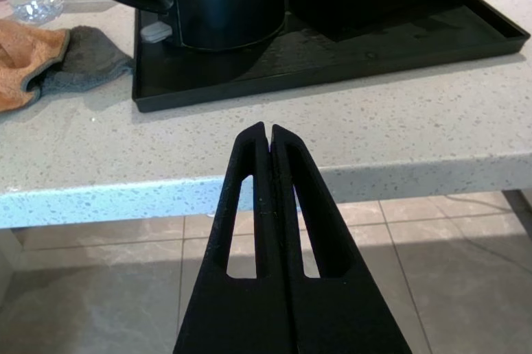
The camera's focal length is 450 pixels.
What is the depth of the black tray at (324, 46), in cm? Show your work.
True size ≈ 37.3 cm
Edges: (135, 61), (526, 31)
Size in pixels = √((526 − 135)² + (61 − 31)²) = 392 px
Distance from the camera = focal length × true size / size in pixels = 450 × 37.3 / 392 = 42.8 cm
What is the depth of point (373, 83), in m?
0.403
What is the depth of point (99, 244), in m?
1.433
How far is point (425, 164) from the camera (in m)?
0.334
